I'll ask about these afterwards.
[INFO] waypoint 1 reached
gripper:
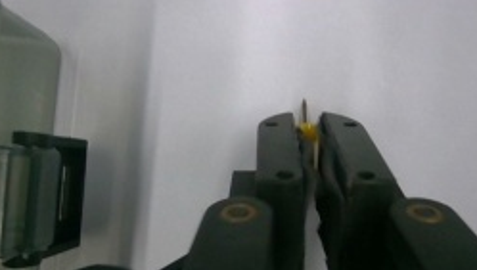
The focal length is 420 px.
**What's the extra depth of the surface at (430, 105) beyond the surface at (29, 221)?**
Roughly 0.026 meters.

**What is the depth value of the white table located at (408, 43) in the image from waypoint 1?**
It's about 0.109 meters away.

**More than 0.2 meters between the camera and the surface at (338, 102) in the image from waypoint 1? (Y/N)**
N

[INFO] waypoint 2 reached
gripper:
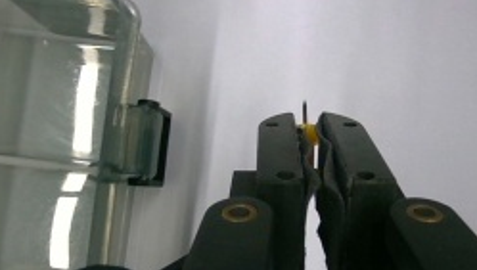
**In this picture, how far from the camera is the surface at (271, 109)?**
The surface at (271, 109) sits about 0.156 meters away.

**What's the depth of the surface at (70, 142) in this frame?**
0.157 meters or so.

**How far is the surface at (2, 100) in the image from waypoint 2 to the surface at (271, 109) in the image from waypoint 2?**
Roughly 0.098 meters in a straight line.

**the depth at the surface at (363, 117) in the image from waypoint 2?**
It's 0.154 meters away.

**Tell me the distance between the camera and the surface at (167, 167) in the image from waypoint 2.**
Approximately 0.155 meters.

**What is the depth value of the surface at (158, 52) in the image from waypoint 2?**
The depth is 0.160 meters.

